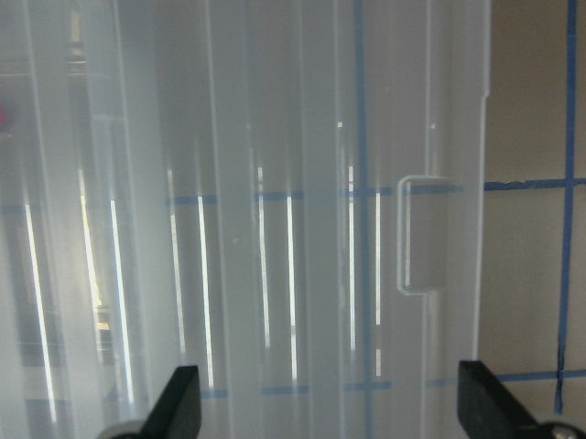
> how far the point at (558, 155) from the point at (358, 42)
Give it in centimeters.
26.4 cm
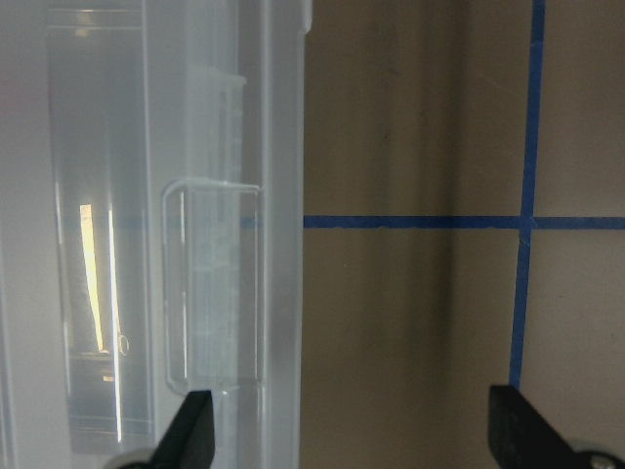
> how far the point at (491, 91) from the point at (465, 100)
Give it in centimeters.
2.0 cm
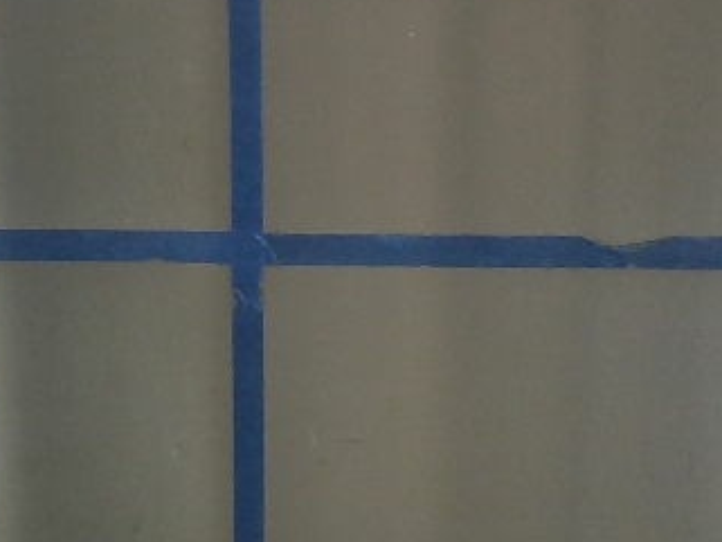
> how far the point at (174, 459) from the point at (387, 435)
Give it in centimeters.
6.9 cm
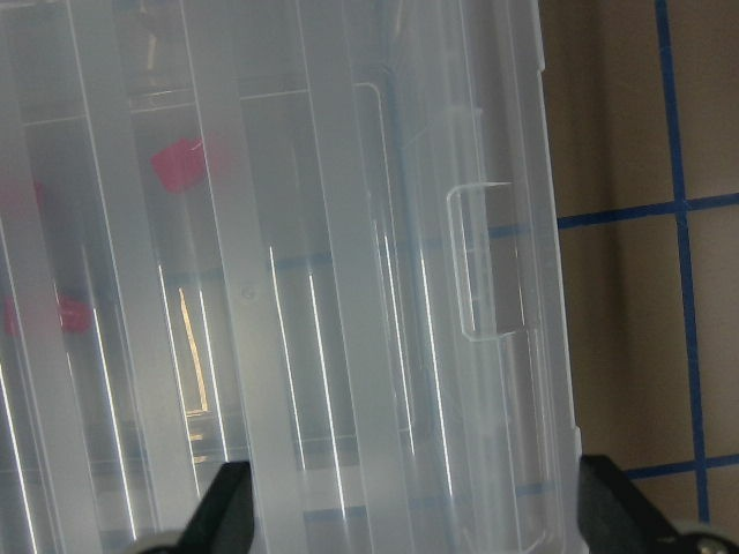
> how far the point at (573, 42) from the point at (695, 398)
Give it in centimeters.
33.5 cm
